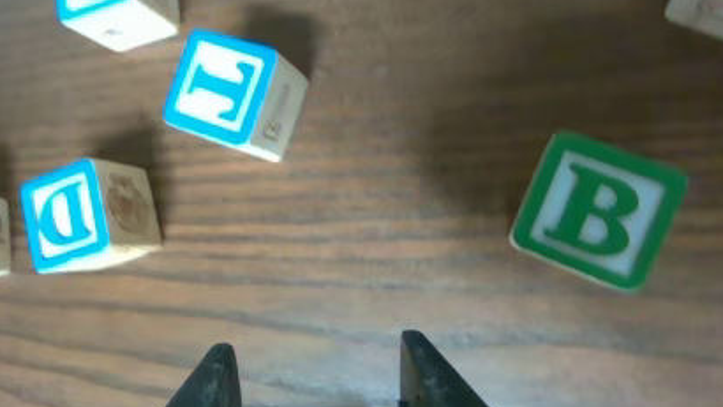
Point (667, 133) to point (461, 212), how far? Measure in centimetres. Estimated: 5.9 centimetres.
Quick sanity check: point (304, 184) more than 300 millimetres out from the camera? No.
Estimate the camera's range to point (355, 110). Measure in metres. The camera is 0.185 metres from point (355, 110).
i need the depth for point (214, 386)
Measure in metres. Looks like 0.077 metres.
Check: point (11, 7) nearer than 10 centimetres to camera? No.
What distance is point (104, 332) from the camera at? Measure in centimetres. Close to 20.0 centimetres.
